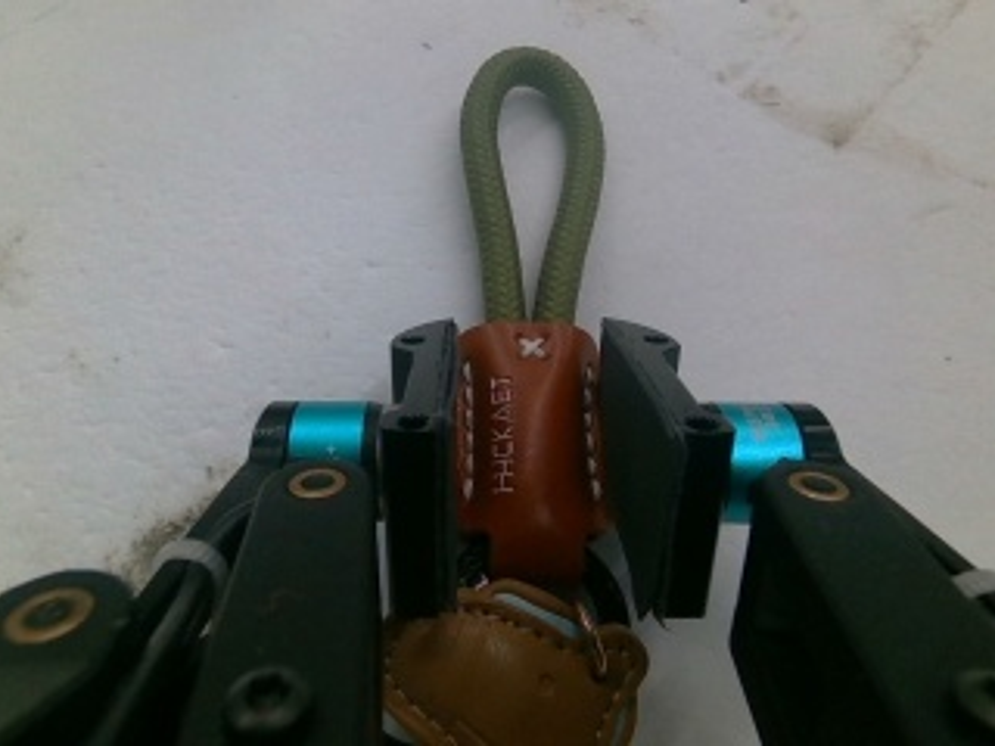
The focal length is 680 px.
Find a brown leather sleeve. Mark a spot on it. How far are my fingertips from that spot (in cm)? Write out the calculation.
Where the fingertips would meet: pixel (531, 411), depth ≈ 11.2 cm
Brown leather sleeve: pixel (527, 427), depth ≈ 9.2 cm
Forward = object depth - fingertip depth = 9.2 - 11.2 = -2.0 cm
Right of the fingertips ≈ -0.3 cm
Down from the fingertips ≈ 0.1 cm
Straight-line distance = √(forward² + right² + down²) = √((-2.0)² + (-0.3)² + 0.1²) = 2.0 cm
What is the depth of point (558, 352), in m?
0.096
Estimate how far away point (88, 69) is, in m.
0.151
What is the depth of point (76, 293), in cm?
12.4
